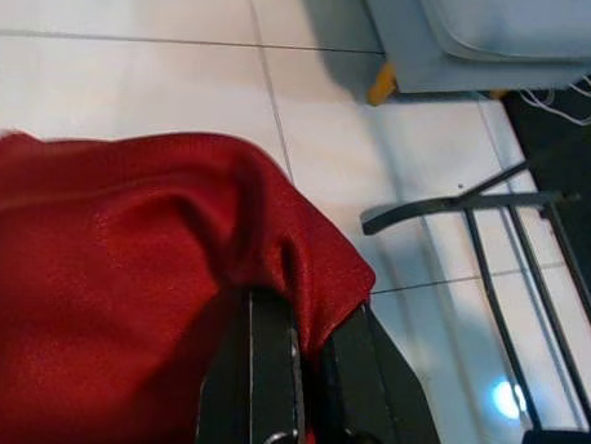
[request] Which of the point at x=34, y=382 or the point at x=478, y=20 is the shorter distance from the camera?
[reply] The point at x=34, y=382.
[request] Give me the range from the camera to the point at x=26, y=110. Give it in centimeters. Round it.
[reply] 83 centimetres.
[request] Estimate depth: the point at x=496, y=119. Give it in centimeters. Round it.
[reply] 127 centimetres.
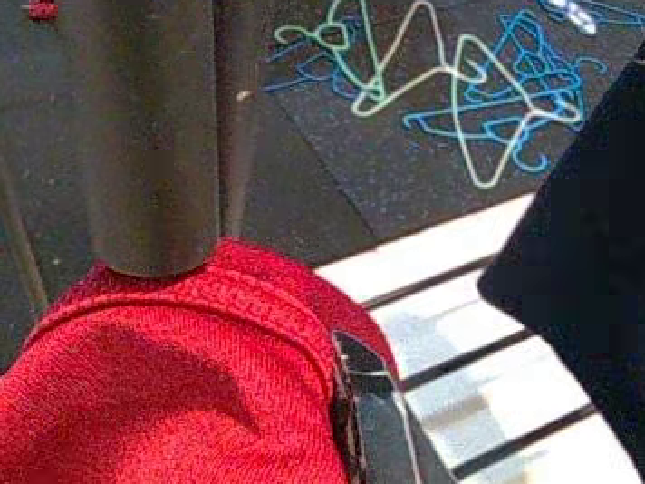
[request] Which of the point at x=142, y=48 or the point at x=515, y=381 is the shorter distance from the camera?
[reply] The point at x=142, y=48.
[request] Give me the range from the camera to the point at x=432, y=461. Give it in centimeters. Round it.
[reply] 8 centimetres.
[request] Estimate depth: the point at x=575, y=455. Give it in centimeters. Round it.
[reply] 94 centimetres.
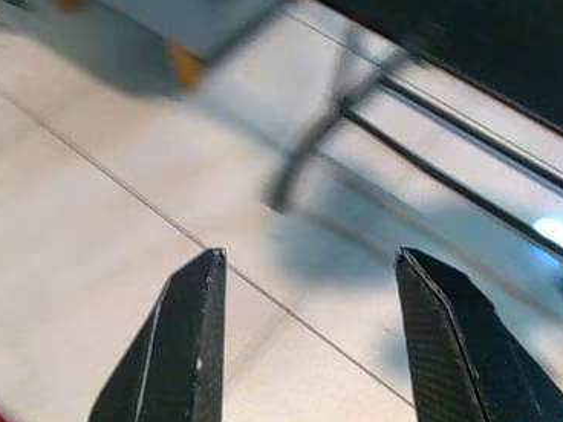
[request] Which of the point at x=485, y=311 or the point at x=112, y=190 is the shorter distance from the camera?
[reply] The point at x=485, y=311.
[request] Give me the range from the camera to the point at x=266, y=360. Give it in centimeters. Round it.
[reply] 87 centimetres.
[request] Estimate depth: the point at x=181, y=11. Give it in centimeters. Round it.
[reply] 91 centimetres.
